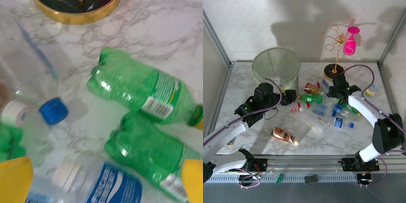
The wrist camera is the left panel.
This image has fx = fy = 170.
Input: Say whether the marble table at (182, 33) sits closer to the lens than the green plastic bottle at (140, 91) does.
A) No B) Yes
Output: A
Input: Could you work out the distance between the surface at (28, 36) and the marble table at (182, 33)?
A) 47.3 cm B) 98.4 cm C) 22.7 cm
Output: C
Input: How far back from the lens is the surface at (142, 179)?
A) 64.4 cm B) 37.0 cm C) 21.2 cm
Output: C
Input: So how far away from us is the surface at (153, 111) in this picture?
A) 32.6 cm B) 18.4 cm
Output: B
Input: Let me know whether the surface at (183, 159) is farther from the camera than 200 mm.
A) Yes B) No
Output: B
